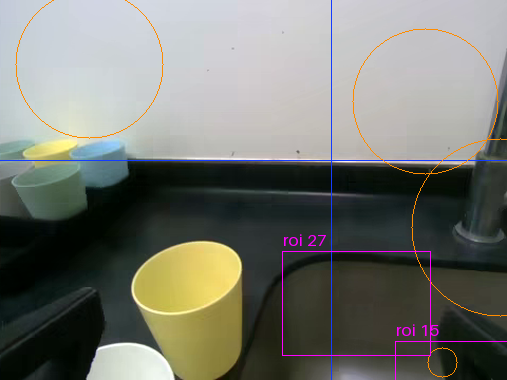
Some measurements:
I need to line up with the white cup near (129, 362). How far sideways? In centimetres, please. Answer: left 10.9
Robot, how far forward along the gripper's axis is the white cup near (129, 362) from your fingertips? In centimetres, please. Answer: 9.7
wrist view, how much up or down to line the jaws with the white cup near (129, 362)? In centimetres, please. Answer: down 16.1
